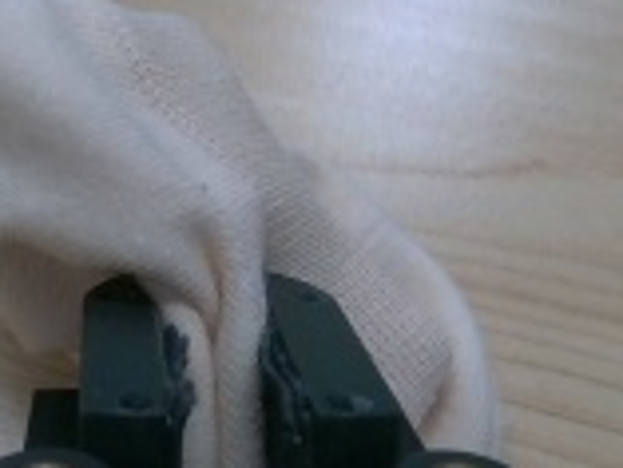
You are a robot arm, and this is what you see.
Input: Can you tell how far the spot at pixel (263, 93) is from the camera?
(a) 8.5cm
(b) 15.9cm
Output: b
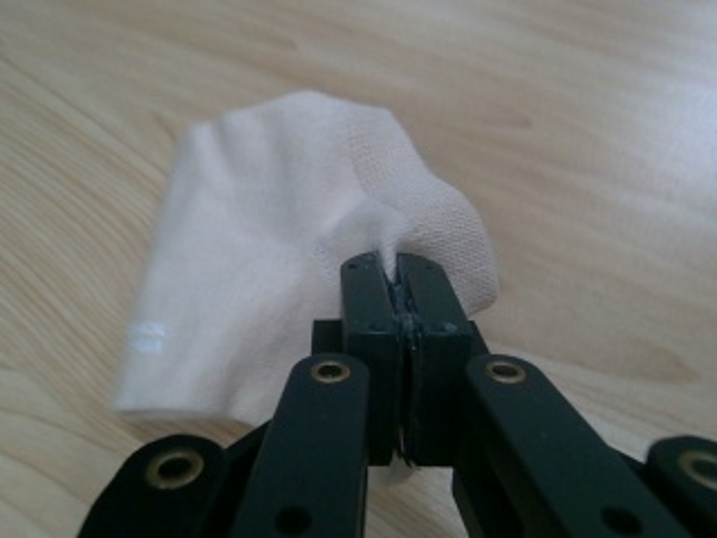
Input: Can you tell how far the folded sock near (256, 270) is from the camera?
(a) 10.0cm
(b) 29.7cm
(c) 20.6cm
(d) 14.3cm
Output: a
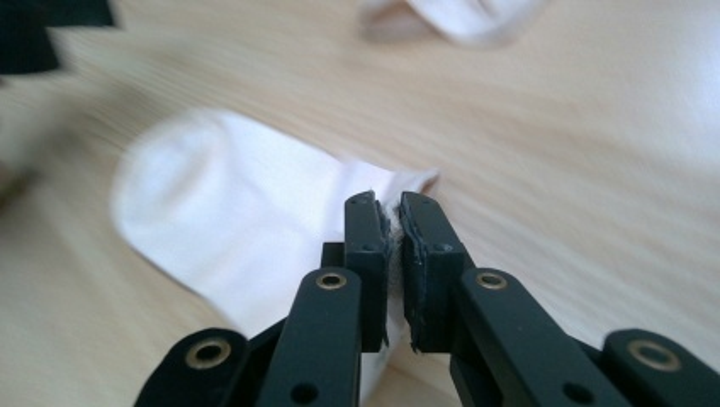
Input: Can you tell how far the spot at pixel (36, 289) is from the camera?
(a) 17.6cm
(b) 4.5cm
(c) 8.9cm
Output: a
